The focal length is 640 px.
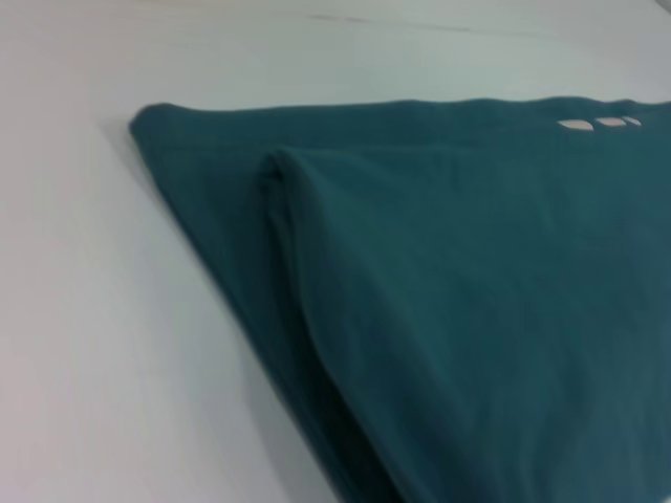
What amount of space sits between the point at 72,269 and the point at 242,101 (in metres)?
0.146

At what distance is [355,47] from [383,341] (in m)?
0.267

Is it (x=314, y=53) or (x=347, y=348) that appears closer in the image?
(x=347, y=348)

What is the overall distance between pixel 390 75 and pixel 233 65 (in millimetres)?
114

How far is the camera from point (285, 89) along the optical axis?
36.3cm

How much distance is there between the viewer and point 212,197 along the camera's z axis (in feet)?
0.902

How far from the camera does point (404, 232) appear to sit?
0.960ft

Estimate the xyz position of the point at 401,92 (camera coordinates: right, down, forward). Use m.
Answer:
(0.047, -0.105, 0.412)

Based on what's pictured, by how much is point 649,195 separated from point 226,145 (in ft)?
0.958

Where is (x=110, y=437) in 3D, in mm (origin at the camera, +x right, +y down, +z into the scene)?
(-66, 55, 196)

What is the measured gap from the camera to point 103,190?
0.263 metres

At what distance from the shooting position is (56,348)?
0.685ft

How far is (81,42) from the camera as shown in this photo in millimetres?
323

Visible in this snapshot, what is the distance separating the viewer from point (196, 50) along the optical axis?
14.00 inches

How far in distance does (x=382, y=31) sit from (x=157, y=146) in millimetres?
240

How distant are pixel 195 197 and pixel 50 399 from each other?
0.105 m

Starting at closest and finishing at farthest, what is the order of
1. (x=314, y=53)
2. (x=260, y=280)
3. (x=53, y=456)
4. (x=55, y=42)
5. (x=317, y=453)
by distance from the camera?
(x=53, y=456), (x=317, y=453), (x=260, y=280), (x=55, y=42), (x=314, y=53)

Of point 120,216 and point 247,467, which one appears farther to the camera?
point 120,216

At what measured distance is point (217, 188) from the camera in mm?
280

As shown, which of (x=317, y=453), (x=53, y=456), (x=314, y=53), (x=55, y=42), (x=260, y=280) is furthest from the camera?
(x=314, y=53)

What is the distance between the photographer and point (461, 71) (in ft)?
1.535

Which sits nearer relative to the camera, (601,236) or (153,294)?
(153,294)

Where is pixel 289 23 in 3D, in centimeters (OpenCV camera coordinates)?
(-2.5, -15.2, 41.9)
